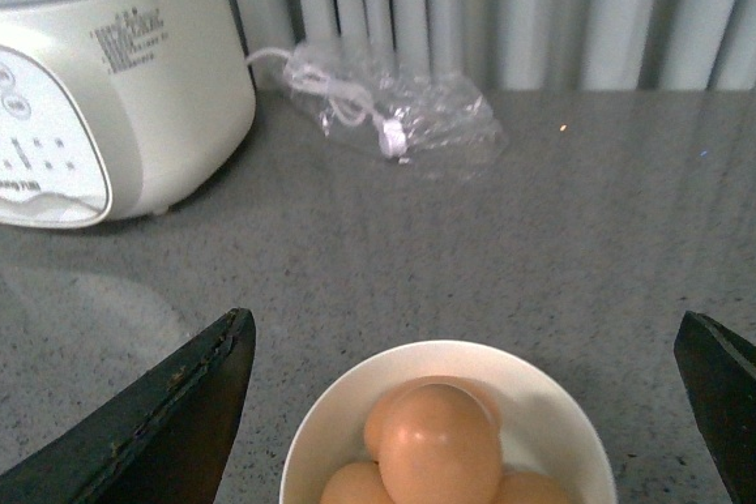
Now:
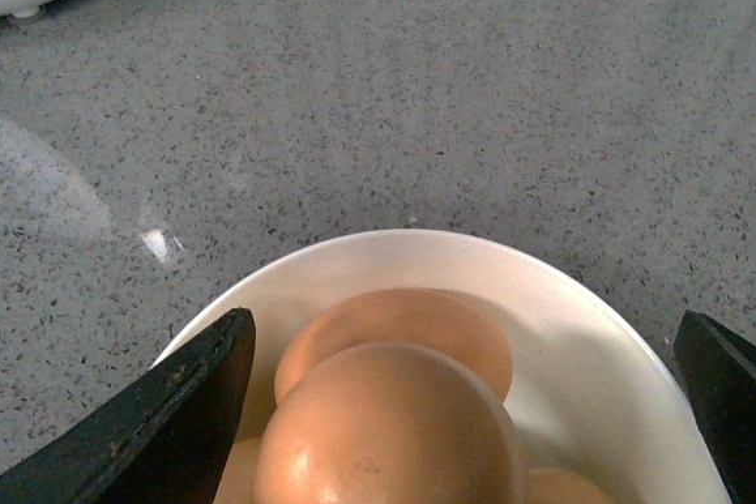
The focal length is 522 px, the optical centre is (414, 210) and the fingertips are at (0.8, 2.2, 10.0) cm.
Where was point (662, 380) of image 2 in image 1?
[583, 419]
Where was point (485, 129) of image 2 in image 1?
[478, 278]
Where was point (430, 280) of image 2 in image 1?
[449, 371]
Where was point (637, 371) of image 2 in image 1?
[570, 414]
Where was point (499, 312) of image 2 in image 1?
[492, 389]
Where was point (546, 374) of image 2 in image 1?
[523, 425]
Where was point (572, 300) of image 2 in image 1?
[533, 376]
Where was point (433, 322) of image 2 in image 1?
[453, 384]
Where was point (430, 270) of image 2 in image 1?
[448, 365]
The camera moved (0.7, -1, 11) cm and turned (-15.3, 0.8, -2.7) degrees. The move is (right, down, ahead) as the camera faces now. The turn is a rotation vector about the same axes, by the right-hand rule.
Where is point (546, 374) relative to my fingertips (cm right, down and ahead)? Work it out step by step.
In image 1: (523, 425)
Lens distortion: small
Without the rotation = (523, 425) rotated by (15.3, -0.8, 2.7) degrees = (502, 279)
Shift in y = 279 - 374 = -95 px
Pixels from centre = 279 - 210 = 69 px
Depth = (focal length * move down - pixels from centre * move ahead) / shift = (522 * (-1) - 69 * 11) / (-95) = (-522 - 759) / (-95) = -1281 / (-95) = 13.5 cm
Right of the camera = (x - centre x) * depth / focal length = (546 - 414) * 13.5 / 522 = 3.4 cm
Down from the camera = (y - centre y) * depth / focal length = (374 - 210) * 13.5 / 522 = 4.2 cm
Offset = (right, down, depth) - fingertips = (3.4, 4.2, 13.5) - (0.8, 2.2, 10.0) = (2.6, 2.0, 3.5) cm
Between the fingers? no
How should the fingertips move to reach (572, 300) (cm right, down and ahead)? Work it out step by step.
In image 1: (533, 376)
Lens distortion: small
Without the rotation = (533, 376) rotated by (15.3, -0.8, 2.7) degrees = (516, 236)
Shift in y = 236 - 300 = -64 px
Pixels from centre = 236 - 210 = 26 px
Depth = (focal length * move down - pixels from centre * move ahead) / shift = (522 * (-1) - 26 * 11) / (-64) = (-522 - 286) / (-64) = -808 / (-64) = 12.6 cm
Right of the camera = (x - centre x) * depth / focal length = (572 - 414) * 12.6 / 522 = 3.8 cm
Down from the camera = (y - centre y) * depth / focal length = (300 - 210) * 12.6 / 522 = 2.2 cm
Offset = (right, down, depth) - fingertips = (3.8, 2.2, 12.6) - (0.8, 2.2, 10.0) = (3.0, 0.0, 2.6) cm
Between the fingers? no
